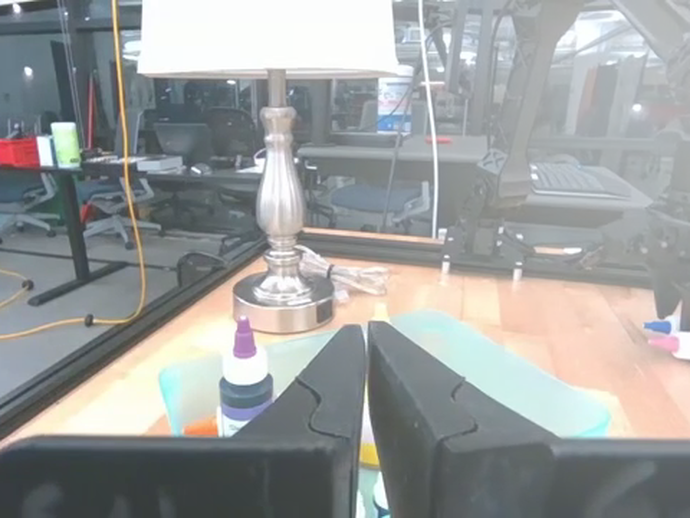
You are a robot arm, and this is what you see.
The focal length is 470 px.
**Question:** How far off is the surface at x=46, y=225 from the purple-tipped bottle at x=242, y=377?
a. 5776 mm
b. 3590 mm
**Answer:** b.

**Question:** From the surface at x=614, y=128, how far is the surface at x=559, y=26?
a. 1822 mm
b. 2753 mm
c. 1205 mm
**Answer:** b.

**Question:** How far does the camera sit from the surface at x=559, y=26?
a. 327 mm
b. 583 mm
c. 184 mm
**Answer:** b.

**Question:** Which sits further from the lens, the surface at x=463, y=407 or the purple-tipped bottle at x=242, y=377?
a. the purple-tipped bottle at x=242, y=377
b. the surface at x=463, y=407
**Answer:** a.

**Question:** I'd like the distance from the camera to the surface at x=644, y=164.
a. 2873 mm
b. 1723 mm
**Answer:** a.

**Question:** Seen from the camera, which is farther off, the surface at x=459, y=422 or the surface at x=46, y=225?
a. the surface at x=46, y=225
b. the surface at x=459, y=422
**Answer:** a.

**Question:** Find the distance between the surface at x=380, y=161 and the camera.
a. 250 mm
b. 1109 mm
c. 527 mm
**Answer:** b.

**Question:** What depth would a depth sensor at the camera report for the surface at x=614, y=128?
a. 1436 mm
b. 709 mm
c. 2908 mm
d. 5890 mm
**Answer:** c.

